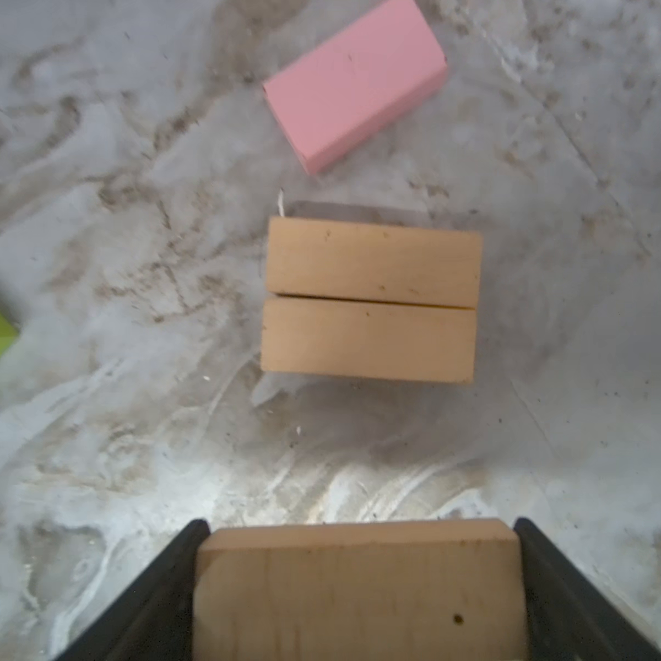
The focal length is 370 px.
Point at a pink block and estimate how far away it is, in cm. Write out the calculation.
Position in the image: (367, 76)
Opposite edges: (284, 131), (431, 32)
Size in the image = √((431 - 284)² + (131 - 32)²) = 177 px
True size ≈ 6.0 cm
Depth = focal length × true size / size in the image = 370 × 6.0 / 177 = 12.5 cm
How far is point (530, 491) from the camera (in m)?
0.14
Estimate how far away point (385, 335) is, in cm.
12.8
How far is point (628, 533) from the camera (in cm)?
14.5
